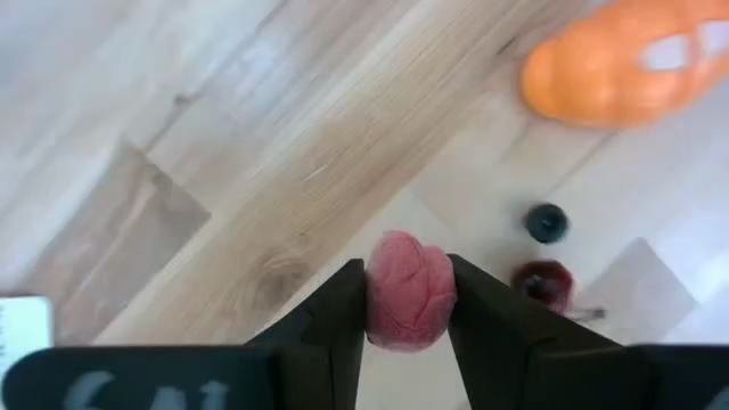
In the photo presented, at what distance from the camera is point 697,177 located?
0.156 metres

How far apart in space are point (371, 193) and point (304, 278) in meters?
0.044

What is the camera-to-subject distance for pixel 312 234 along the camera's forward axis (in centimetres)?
14.7

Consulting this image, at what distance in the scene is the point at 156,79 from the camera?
5.18 inches

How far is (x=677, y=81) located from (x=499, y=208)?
70 mm

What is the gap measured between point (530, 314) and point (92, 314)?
15.9 centimetres

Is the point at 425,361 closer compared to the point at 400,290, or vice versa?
the point at 400,290

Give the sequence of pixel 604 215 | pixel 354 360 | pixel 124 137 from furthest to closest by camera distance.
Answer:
1. pixel 604 215
2. pixel 124 137
3. pixel 354 360

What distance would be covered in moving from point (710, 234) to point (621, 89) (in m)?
0.096

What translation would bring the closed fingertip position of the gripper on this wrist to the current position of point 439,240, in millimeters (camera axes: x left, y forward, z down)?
(-19, 42, -6)

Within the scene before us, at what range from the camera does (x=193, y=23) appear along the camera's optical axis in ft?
0.424

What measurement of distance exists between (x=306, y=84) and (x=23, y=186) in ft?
0.361

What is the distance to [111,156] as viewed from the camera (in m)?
0.134

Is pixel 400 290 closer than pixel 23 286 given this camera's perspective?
Yes

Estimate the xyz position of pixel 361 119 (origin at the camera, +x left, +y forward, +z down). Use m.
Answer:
(0.003, 0.140, -0.034)

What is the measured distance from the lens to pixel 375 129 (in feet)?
0.465

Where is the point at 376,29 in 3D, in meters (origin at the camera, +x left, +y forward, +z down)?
(-0.003, 0.135, -0.066)

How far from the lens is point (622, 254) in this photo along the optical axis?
160 mm

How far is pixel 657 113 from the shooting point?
0.397ft

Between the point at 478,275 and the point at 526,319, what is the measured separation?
0.079ft

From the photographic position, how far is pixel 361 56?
136mm

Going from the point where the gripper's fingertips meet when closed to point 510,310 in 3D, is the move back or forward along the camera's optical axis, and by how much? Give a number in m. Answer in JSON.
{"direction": "back", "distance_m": 0.039}

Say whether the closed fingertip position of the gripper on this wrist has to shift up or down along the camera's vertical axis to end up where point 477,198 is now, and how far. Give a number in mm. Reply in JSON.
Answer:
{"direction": "up", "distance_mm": 23}

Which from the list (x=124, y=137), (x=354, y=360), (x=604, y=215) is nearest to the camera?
(x=354, y=360)

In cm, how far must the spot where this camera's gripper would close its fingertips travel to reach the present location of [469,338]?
3.1

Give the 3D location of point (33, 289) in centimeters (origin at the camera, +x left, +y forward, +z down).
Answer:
(12.8, 14.0, 3.1)

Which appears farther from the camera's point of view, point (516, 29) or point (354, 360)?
point (516, 29)
